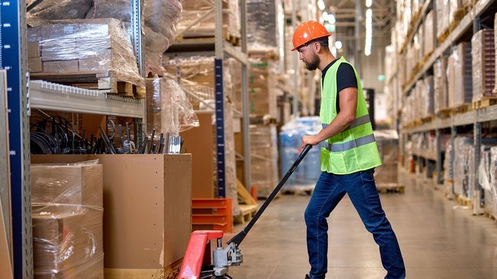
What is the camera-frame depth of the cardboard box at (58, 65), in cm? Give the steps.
Edge pixels: (42, 67), (78, 66)
Actual size across the view ≈ 24.2 cm
Size in the image = √((78 − 42)² + (67 − 66)²) = 36 px
Focal length ≈ 620 px
Depth = focal length × actual size ÷ size in the image = 620 × 24.2 ÷ 36 = 416.8 cm
